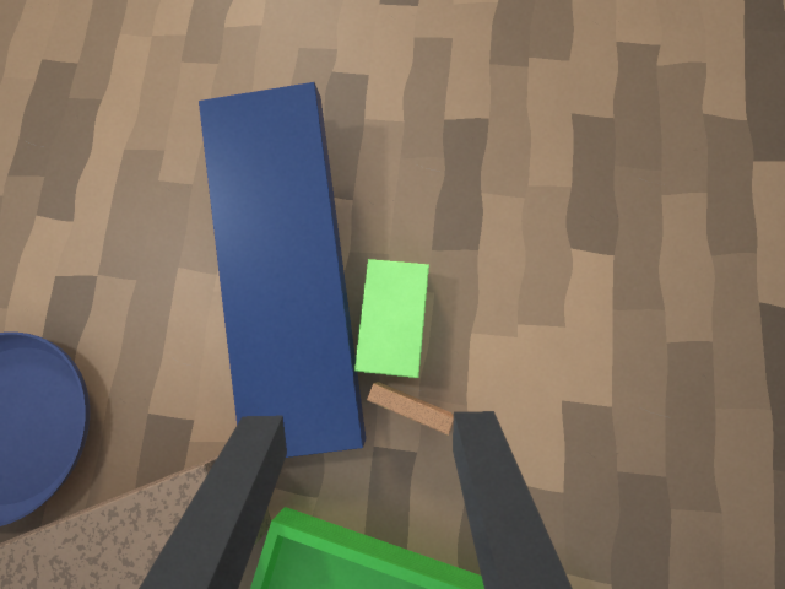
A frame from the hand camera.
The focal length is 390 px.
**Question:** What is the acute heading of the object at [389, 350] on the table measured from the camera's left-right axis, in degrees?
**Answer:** around 84 degrees

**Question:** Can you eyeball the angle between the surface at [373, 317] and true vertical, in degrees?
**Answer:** around 90 degrees

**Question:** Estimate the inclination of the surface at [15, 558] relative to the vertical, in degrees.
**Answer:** around 90 degrees

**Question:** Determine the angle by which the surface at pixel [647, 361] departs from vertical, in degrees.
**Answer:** around 90 degrees

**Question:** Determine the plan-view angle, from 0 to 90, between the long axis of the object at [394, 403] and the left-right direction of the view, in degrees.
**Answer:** around 22 degrees

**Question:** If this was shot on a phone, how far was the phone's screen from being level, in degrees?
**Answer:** around 11 degrees

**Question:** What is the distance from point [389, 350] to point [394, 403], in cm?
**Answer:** around 3 centimetres

